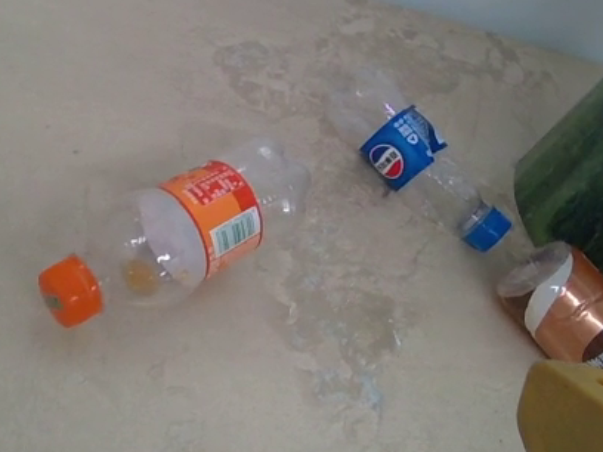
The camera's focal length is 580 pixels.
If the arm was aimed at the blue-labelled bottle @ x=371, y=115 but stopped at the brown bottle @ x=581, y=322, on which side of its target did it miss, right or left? right
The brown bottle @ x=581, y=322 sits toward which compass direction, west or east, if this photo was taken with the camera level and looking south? west
